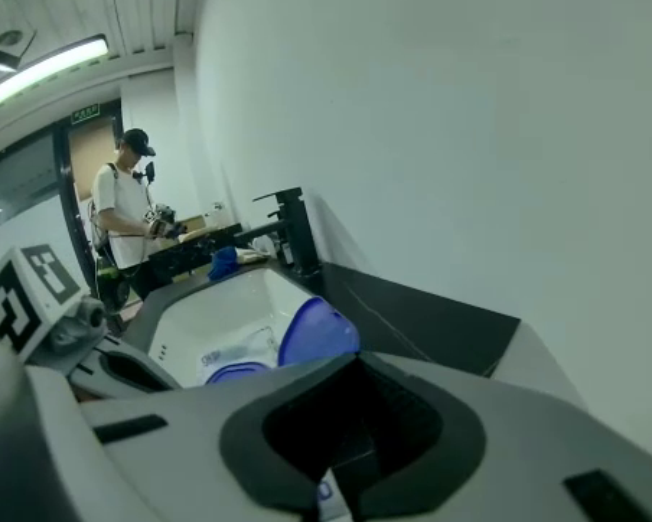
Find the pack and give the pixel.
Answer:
(331, 506)

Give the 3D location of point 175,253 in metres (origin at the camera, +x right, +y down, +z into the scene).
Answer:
(-0.742, -0.030, 0.990)

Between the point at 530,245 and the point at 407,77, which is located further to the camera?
the point at 407,77

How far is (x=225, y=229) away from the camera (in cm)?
108.9

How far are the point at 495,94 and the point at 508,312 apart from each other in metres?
0.232

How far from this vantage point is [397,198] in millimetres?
279

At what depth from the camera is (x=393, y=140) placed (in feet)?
0.808

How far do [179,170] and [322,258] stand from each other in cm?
204.0

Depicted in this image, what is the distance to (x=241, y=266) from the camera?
663mm

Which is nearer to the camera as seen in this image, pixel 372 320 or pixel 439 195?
pixel 439 195

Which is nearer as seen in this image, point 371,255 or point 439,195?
point 439,195

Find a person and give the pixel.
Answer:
[124,211]

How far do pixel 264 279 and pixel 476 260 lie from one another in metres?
0.548

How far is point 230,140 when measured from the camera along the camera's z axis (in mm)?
879

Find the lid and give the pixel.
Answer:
[316, 330]

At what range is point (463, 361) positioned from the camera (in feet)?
0.565

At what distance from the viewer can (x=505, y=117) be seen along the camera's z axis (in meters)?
0.129

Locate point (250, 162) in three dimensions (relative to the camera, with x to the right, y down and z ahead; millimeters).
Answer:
(-277, -345, 724)

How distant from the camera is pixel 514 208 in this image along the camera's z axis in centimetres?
15.6

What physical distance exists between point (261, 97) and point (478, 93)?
57.3 centimetres
